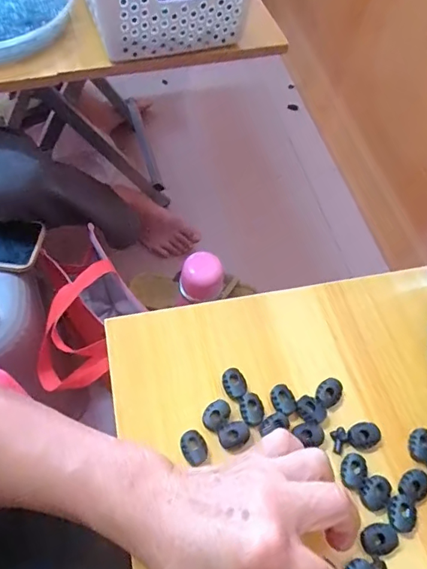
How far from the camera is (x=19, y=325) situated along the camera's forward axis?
58.7 cm

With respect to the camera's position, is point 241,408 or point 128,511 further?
point 241,408

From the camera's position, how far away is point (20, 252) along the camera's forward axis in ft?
2.013

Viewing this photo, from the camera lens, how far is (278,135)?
57.55 inches

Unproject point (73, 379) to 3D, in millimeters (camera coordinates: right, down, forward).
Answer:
(-171, 114, 568)

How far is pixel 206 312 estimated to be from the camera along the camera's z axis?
389 millimetres

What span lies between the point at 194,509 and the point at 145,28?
463mm

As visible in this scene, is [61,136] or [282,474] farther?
[61,136]

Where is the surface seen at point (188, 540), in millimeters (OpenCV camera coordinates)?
(-14, 132, 252)

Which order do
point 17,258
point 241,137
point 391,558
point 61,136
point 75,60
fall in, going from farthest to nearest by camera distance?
point 241,137 > point 61,136 > point 17,258 > point 75,60 > point 391,558

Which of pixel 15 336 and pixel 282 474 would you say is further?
pixel 15 336

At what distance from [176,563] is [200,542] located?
0.016m

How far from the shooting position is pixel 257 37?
549mm

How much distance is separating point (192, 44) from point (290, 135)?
0.986 metres

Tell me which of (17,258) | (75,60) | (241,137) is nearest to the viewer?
(75,60)

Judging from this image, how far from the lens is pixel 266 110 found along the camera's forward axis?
139.1 cm

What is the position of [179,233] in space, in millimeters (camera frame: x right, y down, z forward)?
(-73, -110, 957)

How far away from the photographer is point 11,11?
18.84 inches

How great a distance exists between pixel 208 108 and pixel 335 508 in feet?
4.264

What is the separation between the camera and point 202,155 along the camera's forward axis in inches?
60.84

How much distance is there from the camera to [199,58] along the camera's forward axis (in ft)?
1.835

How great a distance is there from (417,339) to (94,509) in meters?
0.280

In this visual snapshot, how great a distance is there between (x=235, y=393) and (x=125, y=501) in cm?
11.5
